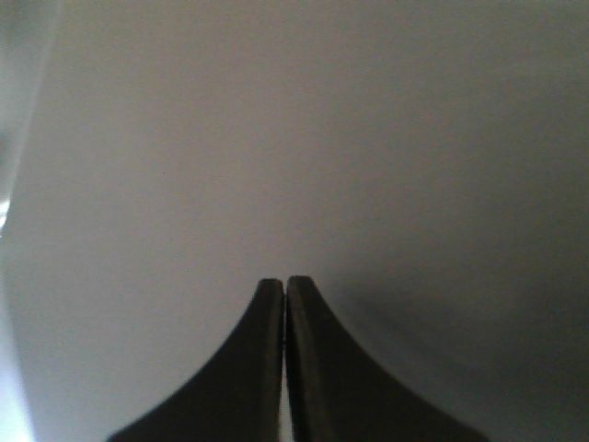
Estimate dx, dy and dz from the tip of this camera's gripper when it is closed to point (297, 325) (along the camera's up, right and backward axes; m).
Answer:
(0.005, 0.003, 0.027)

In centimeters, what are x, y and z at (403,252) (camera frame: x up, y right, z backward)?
(-1.3, 3.2, -12.1)

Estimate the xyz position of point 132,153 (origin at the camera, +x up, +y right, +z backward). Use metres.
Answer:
(0.026, -0.077, -0.229)

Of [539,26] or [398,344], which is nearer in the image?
[539,26]

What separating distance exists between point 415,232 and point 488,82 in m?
0.040

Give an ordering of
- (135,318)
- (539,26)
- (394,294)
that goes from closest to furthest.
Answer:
(539,26)
(394,294)
(135,318)

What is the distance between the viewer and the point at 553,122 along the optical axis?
9.4 centimetres

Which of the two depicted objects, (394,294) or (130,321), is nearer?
(394,294)

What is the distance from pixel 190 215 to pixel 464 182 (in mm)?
123

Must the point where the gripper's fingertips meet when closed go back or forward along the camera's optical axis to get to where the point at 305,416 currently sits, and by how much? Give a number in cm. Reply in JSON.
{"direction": "back", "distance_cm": 5.1}

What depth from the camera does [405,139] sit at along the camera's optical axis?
0.385ft

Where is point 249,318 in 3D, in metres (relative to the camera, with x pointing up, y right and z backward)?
(-0.024, -0.007, -0.095)

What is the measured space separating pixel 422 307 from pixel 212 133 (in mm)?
105

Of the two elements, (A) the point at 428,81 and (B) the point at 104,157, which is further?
(B) the point at 104,157

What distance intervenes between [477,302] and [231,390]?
6.7 centimetres

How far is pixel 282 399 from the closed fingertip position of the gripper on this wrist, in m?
0.022

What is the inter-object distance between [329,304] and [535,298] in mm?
54

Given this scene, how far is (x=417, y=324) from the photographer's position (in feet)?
0.394

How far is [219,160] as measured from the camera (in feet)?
0.586

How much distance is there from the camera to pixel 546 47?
0.304 ft

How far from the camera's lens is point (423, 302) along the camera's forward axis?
4.64 inches

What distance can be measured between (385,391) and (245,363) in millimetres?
23

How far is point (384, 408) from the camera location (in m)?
0.065

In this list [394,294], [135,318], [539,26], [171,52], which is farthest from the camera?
[135,318]

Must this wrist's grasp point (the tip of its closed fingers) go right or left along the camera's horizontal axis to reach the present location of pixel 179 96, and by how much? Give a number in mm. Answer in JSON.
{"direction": "left", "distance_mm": 44}

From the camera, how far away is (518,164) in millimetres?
99

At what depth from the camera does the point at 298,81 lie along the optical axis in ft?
0.470
